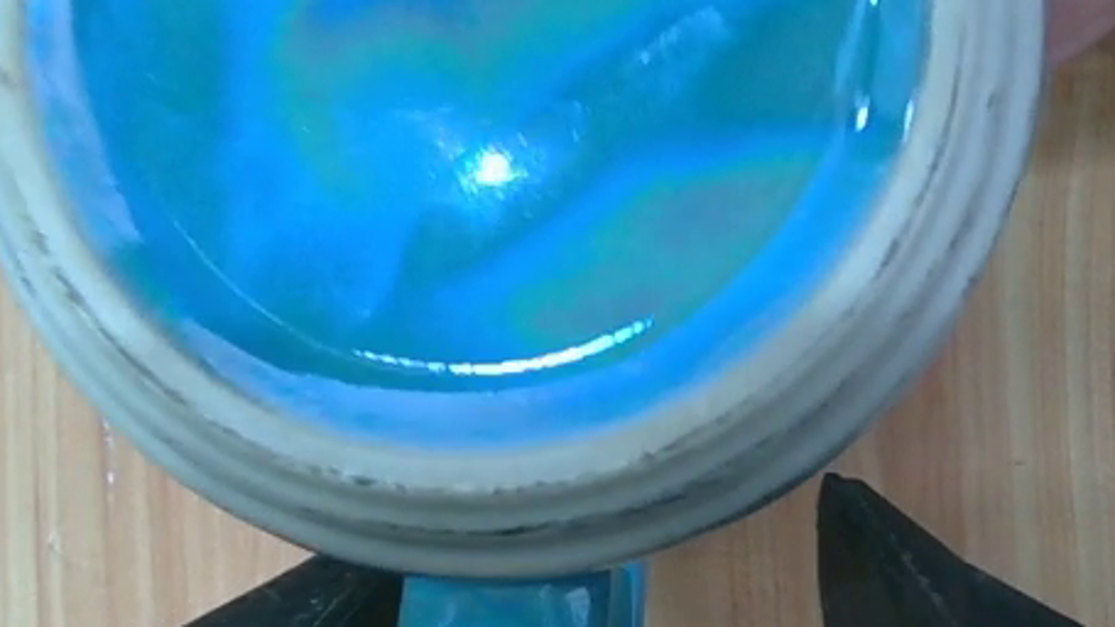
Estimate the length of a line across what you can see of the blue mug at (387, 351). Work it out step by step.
Physical size: about 6.5 cm
Edges: (52, 351), (932, 351)
Apparent size = 932 - 52 = 880 px
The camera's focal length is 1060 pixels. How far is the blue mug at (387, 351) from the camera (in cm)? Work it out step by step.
Depth = focal length * physical size / apparent size = 1060 * 6.5 / 880 = 7.8 cm
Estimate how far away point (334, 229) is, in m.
0.077
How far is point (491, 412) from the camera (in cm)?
7.3
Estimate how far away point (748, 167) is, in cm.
7.6
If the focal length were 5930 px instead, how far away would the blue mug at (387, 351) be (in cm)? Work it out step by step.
Depth = focal length * physical size / apparent size = 5930 * 6.5 / 880 = 43.8 cm
